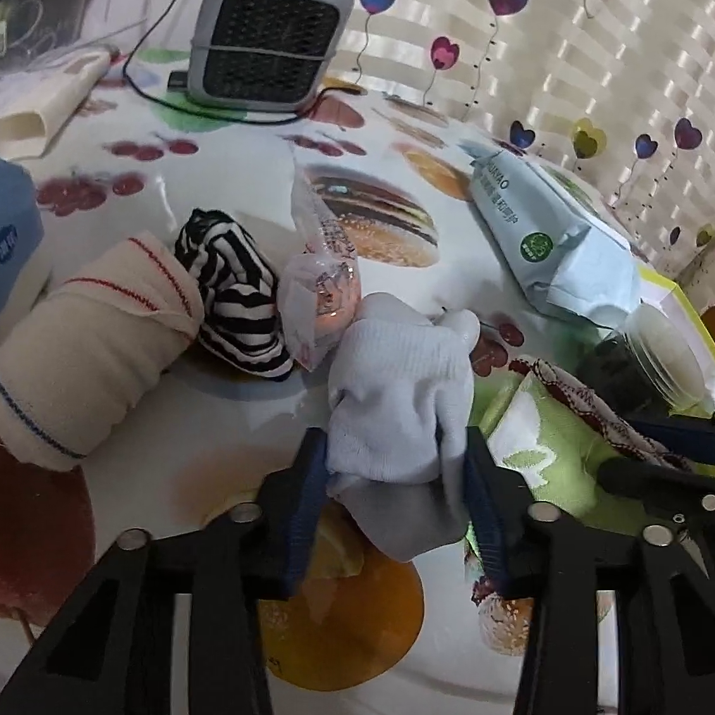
> In the real world, how wide is the pale grey glove, in cm? No need to be exact.
~4 centimeters
> For my depth test, please say which of the grey heater and the pale grey glove is the farther object.
the grey heater
> Which of these two is further from the camera: the rolled cream towel seen at column 88, row 350, the black-and-white striped cloth?
the black-and-white striped cloth
> I want to know how far the rolled cream towel seen at column 88, row 350 is from the green towel seen at column 549, row 443. I need it in cm. No need to be exact.
~16 centimeters
> From where this photo was taken, how far away is the green towel seen at column 549, row 443, in cm? No need to be exact.
~14 centimeters
